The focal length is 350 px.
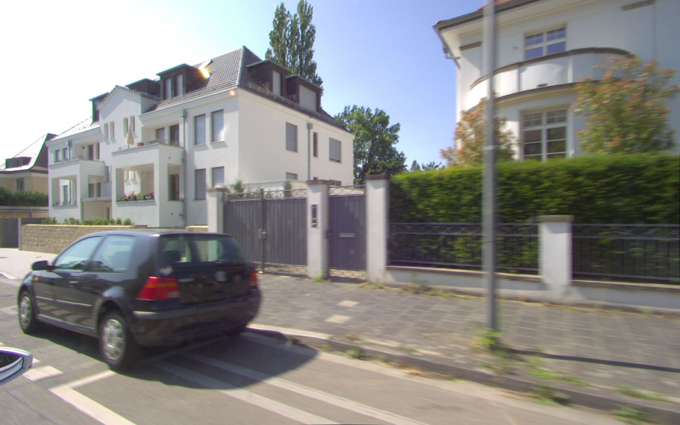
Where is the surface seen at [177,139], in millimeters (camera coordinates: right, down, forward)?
(-10233, -4848, 21917)

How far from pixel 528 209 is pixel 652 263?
6.28 ft

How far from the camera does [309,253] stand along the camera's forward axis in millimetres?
8242

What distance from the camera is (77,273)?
14.1 ft

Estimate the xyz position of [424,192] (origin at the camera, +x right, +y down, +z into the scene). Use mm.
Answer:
(1707, -517, 7076)

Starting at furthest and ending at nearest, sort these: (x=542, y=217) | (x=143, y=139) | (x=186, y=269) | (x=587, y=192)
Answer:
(x=143, y=139), (x=542, y=217), (x=587, y=192), (x=186, y=269)

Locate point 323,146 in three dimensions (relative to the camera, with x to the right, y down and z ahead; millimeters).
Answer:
(-1213, -4922, 24562)

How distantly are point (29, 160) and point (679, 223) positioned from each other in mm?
56347

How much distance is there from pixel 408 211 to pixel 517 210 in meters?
2.03

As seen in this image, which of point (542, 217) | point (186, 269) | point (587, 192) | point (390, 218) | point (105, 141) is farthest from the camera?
point (105, 141)

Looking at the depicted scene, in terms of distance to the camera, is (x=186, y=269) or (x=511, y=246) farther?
(x=511, y=246)

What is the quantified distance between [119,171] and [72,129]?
46.8 ft

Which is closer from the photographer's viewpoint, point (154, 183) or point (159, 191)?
point (159, 191)

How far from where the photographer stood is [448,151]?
31.5ft

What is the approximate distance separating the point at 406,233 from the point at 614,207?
3.43 meters

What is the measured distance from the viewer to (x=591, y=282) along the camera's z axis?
546cm

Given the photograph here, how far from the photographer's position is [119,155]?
21.4 meters

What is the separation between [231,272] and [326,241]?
13.9 ft

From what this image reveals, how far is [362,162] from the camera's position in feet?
151

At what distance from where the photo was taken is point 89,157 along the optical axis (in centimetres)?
2782

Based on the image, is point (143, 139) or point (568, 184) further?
point (143, 139)

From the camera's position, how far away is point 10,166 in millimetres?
42875

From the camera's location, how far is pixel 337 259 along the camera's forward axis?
26.3 feet
